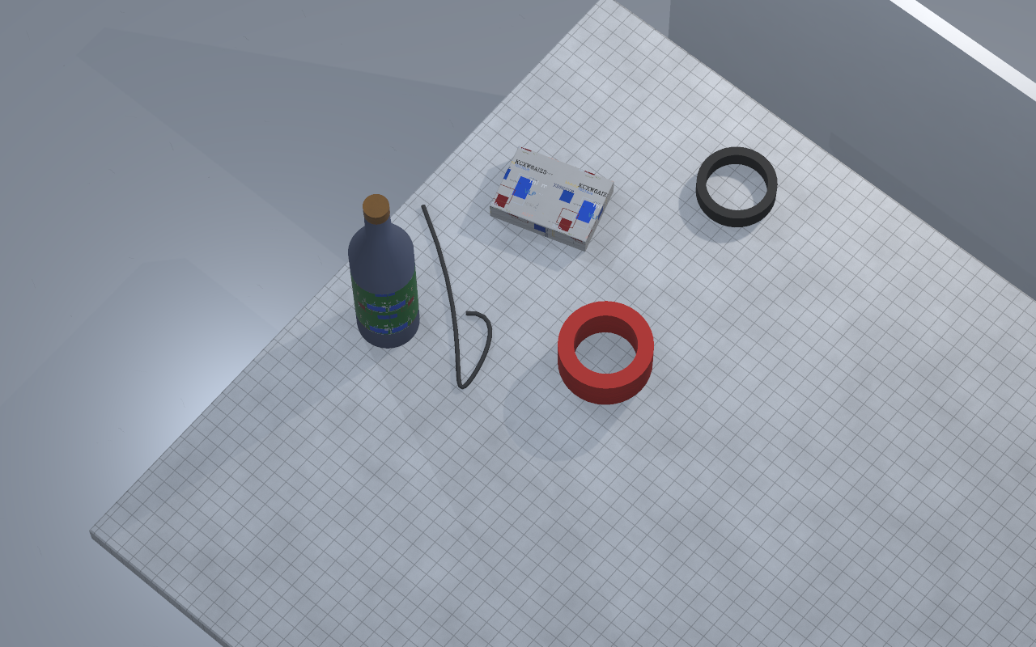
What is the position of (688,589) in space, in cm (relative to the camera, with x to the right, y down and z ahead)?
(19.7, 30.8, 367.5)

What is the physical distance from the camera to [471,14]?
470.7cm

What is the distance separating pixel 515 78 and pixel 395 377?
38.47 inches

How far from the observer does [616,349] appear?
149.80 inches

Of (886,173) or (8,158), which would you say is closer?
(886,173)

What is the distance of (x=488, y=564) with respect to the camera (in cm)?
369.1

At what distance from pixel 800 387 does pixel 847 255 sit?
0.610 ft

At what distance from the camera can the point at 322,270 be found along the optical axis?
14.863 ft

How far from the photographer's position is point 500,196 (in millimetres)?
3862

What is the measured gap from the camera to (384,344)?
3.797 m

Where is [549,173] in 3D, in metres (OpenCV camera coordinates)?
(0.039, -0.183, 3.875)

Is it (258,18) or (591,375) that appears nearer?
(591,375)

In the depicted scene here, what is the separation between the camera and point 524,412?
12.372 ft

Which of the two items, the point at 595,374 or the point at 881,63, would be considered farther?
the point at 881,63

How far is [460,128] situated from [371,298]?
0.977 meters

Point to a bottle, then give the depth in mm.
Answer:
(384, 277), 3637 mm

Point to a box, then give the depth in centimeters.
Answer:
(551,198), 386.0 centimeters

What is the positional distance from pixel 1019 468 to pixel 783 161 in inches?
19.16

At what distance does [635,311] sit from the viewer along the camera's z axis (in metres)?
3.773
